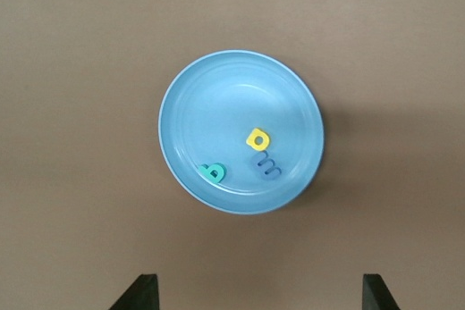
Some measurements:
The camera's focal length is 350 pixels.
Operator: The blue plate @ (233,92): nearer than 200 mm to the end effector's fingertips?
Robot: no
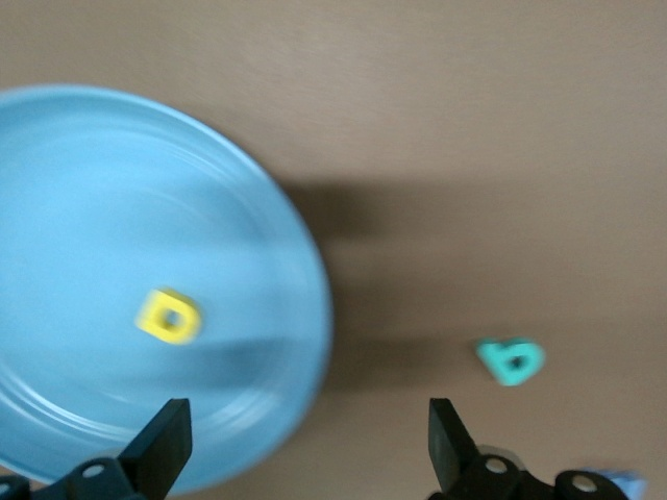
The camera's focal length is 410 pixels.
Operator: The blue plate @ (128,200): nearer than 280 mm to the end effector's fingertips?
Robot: yes
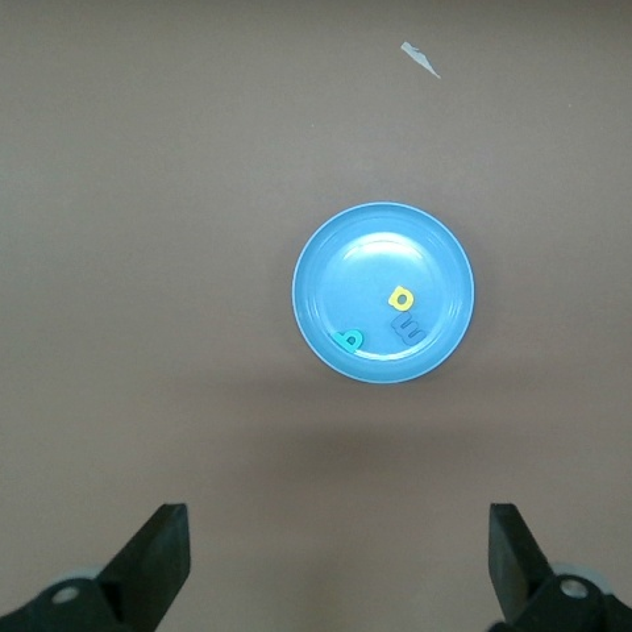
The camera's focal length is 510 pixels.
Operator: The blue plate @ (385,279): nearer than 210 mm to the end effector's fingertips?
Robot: no
